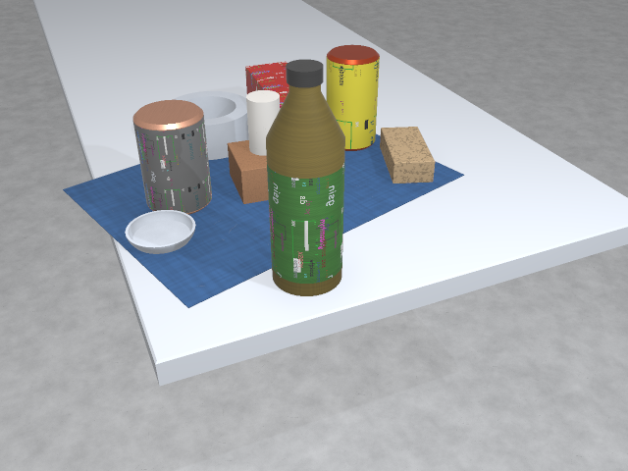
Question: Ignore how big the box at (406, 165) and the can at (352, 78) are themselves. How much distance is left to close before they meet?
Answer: 0.9 centimetres

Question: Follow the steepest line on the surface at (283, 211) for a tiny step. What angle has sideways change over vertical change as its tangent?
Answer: 0°

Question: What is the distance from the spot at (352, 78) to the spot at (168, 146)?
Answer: 25.4 centimetres

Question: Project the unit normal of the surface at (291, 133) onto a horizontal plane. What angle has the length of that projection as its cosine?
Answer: 27°

